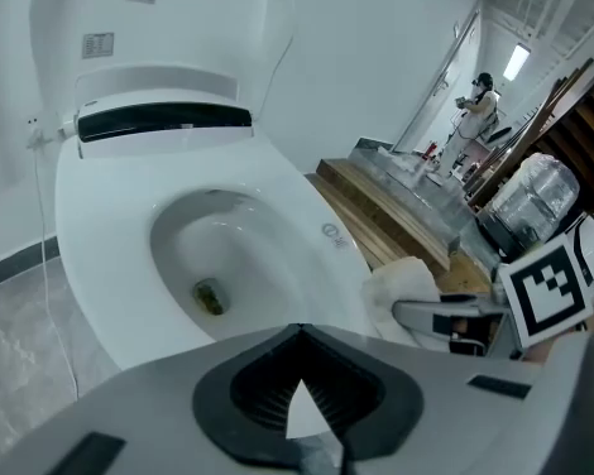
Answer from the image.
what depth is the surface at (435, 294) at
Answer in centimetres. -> About 18.5 centimetres.
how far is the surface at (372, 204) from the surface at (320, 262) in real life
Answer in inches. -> 36.1 inches
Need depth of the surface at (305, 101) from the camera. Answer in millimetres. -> The camera is 755 millimetres from the surface at (305, 101).
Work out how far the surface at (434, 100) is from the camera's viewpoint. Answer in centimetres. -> The surface at (434, 100) sits about 168.9 centimetres away.
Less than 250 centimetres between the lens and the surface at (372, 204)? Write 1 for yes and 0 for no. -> 1
